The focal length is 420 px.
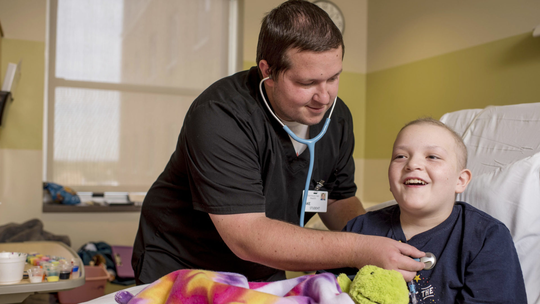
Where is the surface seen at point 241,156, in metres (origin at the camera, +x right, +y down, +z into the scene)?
(-0.08, 0.01, 1.13)

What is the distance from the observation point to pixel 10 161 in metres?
3.26

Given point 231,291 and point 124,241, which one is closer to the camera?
point 231,291

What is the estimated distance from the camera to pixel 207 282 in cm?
70

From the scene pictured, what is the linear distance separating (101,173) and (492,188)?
3264mm

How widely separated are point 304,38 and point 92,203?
9.71 ft

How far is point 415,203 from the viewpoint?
96 cm

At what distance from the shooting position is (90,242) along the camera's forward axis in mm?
3371

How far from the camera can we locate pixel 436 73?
341cm

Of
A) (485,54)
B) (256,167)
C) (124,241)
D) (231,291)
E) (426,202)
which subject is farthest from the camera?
(124,241)

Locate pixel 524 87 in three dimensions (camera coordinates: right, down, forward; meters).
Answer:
(1.65, -0.42, 2.70)

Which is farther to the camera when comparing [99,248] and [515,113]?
[99,248]

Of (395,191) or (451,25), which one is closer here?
(395,191)

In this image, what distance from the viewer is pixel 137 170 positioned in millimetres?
3732

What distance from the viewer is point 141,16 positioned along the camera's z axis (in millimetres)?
3699

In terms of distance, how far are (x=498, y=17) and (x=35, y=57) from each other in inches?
136

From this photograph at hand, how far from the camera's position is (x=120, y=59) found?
3668 mm

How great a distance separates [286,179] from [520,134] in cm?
72

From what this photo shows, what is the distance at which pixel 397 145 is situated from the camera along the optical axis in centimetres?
106

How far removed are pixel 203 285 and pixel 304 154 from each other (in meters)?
0.72

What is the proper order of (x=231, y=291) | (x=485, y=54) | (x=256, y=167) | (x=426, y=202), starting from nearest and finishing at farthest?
1. (x=231, y=291)
2. (x=426, y=202)
3. (x=256, y=167)
4. (x=485, y=54)

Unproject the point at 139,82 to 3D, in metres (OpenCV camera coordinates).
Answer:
(-1.16, -0.61, 3.72)

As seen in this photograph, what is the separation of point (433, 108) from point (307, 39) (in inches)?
102
